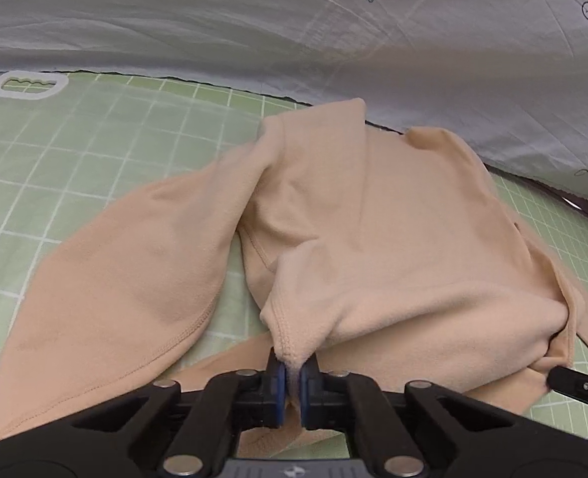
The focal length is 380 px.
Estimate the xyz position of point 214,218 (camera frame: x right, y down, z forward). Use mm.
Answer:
(-50, -13, 235)

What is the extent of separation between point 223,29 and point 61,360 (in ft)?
1.157

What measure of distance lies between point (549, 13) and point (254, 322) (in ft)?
1.607

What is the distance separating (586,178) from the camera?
504mm

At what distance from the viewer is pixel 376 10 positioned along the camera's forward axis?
352mm

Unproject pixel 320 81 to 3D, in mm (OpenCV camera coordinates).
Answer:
(32, -192, 425)

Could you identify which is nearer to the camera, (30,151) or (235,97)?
(30,151)

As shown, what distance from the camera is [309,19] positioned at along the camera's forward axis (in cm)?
36.0

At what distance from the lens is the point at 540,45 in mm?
355

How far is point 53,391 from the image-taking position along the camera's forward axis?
0.503 ft

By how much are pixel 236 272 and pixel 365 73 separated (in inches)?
11.89

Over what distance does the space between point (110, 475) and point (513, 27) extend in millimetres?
520

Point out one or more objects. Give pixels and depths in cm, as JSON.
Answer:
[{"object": "green grid-lined mat", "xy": [18, 184], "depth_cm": 23.9}]

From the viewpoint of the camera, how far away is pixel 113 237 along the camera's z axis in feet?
0.781

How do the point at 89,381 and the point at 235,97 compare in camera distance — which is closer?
the point at 89,381

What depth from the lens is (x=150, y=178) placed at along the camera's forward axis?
287 millimetres

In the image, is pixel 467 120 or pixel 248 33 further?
pixel 467 120

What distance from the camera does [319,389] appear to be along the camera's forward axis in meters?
0.102
